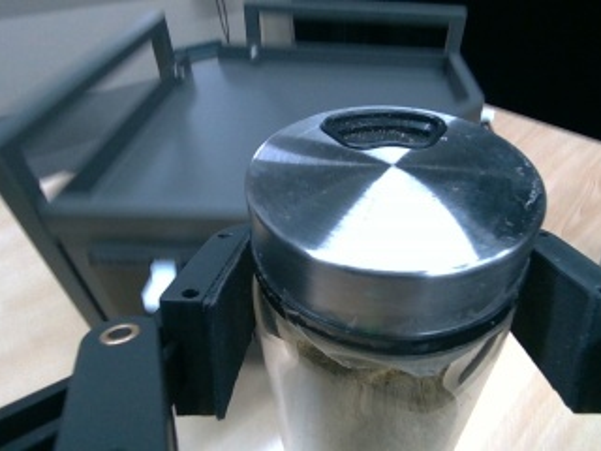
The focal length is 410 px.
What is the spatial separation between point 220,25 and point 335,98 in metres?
1.361

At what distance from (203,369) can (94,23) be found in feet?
4.902

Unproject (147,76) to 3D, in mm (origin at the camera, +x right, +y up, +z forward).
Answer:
(-530, 521, 1470)

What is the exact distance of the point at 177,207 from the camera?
188mm

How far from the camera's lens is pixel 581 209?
0.384 metres

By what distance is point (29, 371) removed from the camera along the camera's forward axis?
0.921 ft

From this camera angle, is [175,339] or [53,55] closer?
[175,339]

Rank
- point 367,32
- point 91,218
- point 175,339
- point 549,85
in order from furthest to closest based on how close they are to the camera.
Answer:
point 367,32
point 549,85
point 91,218
point 175,339

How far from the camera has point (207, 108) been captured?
0.322 m

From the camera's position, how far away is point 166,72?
336 millimetres

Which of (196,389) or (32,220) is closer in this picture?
(196,389)

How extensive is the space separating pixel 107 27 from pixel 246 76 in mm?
1187

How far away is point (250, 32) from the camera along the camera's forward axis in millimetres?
375

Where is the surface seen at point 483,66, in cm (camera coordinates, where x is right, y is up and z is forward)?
(58.8, 51.0, 125.8)

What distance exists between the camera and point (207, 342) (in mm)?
70

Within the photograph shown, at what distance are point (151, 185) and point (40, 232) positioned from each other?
6.6cm

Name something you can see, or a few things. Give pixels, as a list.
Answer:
- metal lid (393,211)

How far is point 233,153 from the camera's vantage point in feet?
0.913
